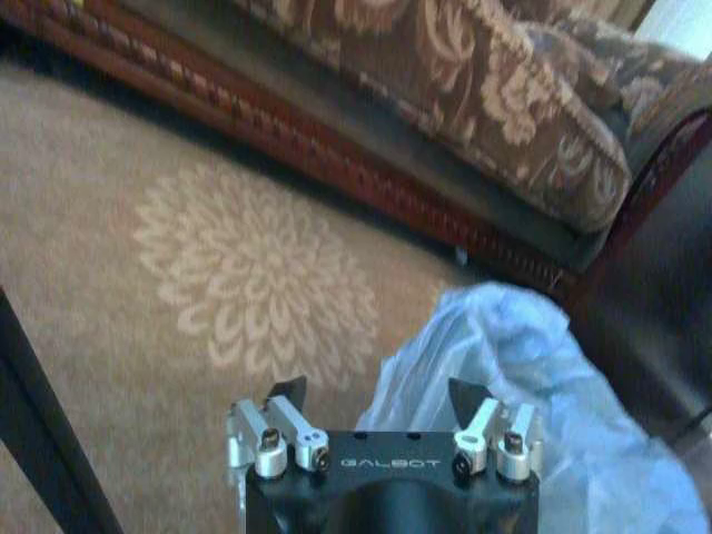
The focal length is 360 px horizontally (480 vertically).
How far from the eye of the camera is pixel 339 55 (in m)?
0.604

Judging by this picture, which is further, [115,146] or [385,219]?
[385,219]

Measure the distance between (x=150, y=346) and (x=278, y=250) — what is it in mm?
281

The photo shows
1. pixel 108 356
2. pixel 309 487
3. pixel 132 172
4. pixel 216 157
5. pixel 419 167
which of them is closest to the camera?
pixel 309 487

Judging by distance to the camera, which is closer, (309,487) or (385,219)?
(309,487)

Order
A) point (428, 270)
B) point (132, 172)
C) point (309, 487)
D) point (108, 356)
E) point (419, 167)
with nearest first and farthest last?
point (309, 487), point (108, 356), point (132, 172), point (419, 167), point (428, 270)

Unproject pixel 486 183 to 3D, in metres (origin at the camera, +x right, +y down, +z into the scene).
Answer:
(0.322, -0.170, 0.931)

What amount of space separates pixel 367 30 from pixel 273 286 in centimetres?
35.6

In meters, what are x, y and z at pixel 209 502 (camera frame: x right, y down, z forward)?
(-0.155, 0.177, 0.368)

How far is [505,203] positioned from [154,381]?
0.887 m

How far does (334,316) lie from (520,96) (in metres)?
0.513

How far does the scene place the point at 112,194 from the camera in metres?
0.546

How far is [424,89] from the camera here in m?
0.671

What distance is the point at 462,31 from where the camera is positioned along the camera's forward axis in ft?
2.156

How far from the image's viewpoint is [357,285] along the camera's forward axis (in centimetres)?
76.1

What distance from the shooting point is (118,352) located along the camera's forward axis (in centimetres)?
41.0

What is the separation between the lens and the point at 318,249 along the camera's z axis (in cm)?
75.7

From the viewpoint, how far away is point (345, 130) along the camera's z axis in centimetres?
75.6

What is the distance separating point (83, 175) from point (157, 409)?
32.6 cm

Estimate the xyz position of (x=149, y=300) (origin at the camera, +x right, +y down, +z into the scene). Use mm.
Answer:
(-276, 29, 470)

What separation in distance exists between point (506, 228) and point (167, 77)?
2.899 ft

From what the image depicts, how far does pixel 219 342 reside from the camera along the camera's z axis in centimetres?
49.0
